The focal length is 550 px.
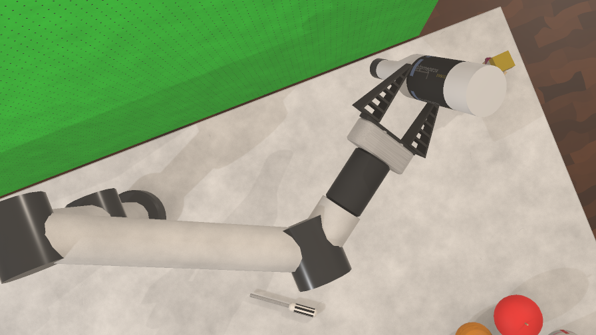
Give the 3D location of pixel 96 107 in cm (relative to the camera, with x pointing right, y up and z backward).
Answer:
(-42.7, 12.8, -116.3)

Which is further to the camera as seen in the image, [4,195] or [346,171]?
[4,195]

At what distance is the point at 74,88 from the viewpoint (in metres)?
1.01

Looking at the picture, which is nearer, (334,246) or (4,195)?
(334,246)

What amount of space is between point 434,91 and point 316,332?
0.50 metres

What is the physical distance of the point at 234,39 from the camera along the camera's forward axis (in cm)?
106.2

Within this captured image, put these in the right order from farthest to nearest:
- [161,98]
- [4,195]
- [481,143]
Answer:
[4,195], [161,98], [481,143]

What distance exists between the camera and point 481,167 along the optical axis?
954mm

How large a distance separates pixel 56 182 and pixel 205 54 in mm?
369

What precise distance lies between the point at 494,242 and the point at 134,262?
2.000 feet

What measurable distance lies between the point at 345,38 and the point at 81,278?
815 mm

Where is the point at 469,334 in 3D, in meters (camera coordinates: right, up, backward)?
(0.279, -0.272, -0.894)

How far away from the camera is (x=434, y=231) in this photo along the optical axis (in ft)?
3.13

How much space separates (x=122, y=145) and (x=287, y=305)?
0.88m

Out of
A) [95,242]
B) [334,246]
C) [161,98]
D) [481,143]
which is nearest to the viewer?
[95,242]

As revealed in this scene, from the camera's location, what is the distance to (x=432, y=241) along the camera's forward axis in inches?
37.55

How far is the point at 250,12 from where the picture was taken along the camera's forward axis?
95.7 centimetres

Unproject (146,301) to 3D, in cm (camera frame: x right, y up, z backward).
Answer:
(-27.1, -24.0, -98.0)

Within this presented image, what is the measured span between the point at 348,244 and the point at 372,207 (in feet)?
0.25

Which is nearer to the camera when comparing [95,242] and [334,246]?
[95,242]

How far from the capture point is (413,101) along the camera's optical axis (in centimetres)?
96.6

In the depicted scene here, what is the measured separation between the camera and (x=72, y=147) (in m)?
1.43

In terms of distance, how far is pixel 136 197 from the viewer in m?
0.95
